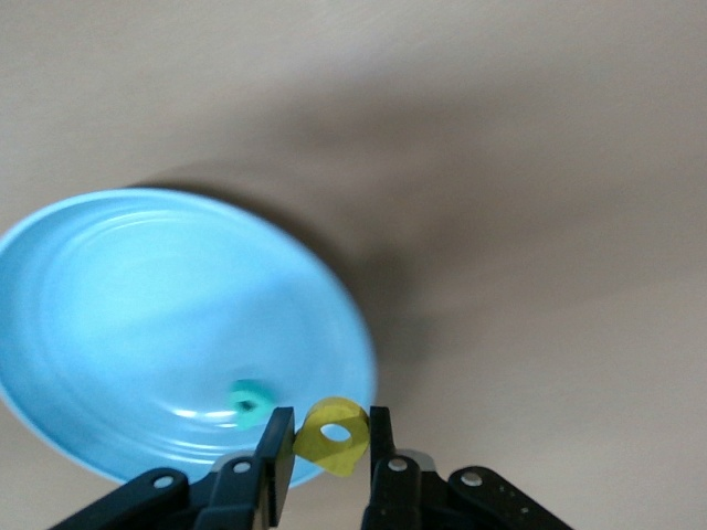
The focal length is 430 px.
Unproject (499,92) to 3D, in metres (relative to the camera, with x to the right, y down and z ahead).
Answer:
(0.061, -0.076, 0.181)

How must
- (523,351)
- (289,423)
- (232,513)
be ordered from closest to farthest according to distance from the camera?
(232,513), (289,423), (523,351)

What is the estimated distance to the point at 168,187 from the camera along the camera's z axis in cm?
20.4

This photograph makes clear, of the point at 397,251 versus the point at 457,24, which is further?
the point at 397,251

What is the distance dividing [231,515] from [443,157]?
0.161 m

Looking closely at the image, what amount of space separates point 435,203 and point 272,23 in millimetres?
104

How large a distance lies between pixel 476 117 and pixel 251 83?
0.324ft

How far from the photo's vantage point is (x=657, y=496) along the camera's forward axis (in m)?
0.284

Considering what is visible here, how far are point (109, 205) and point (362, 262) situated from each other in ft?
0.397

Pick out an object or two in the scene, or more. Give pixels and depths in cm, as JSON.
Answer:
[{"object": "blue plate", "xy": [134, 308], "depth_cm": 22.9}]

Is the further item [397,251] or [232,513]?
[397,251]

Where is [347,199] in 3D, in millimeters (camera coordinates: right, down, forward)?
(-5, -34, 204)

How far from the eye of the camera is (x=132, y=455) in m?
0.263

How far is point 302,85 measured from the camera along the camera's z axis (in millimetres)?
183

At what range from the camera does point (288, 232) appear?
0.693 ft

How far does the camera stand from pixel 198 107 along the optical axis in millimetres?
188

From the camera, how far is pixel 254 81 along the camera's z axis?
183 mm

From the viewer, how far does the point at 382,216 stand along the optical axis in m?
0.207
